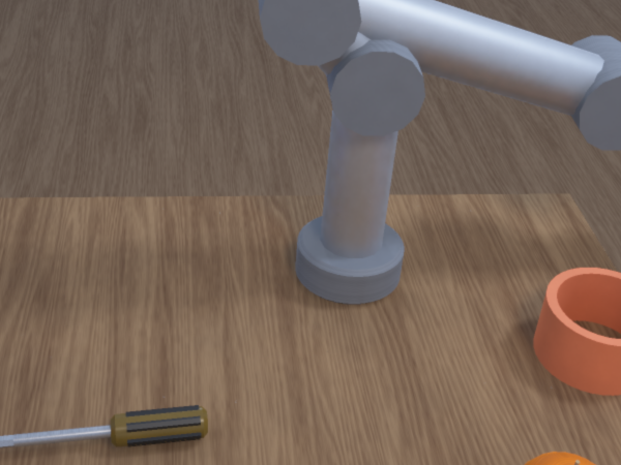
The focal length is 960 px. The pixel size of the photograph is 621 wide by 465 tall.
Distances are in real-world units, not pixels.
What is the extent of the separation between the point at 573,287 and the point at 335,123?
0.745 ft

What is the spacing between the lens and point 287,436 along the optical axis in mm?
644

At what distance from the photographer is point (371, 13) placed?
0.643 meters

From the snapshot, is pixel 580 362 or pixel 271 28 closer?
pixel 271 28

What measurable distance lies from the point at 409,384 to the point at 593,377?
13.4 cm

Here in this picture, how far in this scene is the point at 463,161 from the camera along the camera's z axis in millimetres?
2805

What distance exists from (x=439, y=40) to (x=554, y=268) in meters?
0.256

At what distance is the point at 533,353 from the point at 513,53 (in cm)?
22.7

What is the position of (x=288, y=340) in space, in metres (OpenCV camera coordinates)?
(-0.017, 0.081, 0.722)

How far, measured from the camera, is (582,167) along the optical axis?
111.32 inches

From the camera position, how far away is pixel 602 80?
71.1 centimetres

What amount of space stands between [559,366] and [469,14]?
0.868 ft

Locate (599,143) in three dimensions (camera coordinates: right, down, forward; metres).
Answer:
(0.225, -0.070, 0.740)

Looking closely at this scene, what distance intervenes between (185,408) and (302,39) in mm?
253

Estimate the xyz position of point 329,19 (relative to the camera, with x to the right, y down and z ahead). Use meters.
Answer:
(0.012, -0.139, 0.623)

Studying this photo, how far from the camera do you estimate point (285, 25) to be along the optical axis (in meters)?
0.624

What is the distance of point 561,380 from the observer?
70.6cm

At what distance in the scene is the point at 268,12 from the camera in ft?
2.027

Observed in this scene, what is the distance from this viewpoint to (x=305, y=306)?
29.75 inches
